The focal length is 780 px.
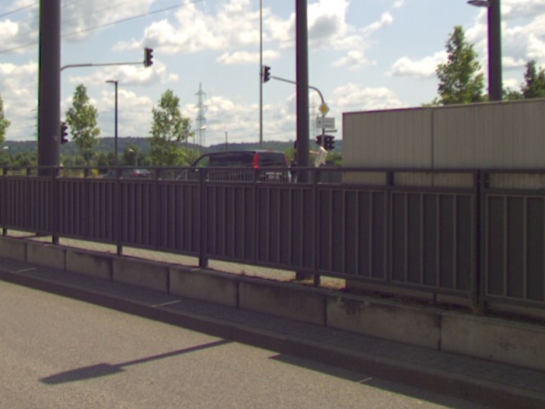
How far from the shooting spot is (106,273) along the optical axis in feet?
27.6

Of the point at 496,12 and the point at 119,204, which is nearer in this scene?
the point at 119,204

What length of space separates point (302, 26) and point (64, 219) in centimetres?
417

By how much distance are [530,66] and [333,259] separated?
66908 mm

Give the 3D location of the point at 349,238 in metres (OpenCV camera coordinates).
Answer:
(0.58, 0.25, 6.26)

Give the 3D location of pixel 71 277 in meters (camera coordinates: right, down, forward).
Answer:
(-2.35, 0.83, 8.86)

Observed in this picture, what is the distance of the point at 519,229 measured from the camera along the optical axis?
17.3 feet

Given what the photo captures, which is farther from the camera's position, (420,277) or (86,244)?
(86,244)

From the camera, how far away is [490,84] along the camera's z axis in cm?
1875

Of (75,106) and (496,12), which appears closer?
(496,12)

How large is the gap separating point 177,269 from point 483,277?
3.16 m

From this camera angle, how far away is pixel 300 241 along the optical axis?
6486 mm

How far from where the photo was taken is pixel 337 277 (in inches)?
244

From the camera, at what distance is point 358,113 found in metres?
6.29

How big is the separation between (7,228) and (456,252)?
6843mm

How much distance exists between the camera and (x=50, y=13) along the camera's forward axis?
10.2 metres

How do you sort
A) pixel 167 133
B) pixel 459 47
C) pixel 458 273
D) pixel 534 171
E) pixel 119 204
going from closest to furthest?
pixel 534 171, pixel 458 273, pixel 119 204, pixel 459 47, pixel 167 133

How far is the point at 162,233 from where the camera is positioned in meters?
7.92

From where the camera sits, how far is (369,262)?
611cm

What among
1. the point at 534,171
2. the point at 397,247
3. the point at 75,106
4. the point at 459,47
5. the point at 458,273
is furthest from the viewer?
the point at 75,106

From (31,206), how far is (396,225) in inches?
221

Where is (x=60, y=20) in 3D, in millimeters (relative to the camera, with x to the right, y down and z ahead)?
(-2955, -2494, 10428)

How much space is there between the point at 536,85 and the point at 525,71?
1.60 meters
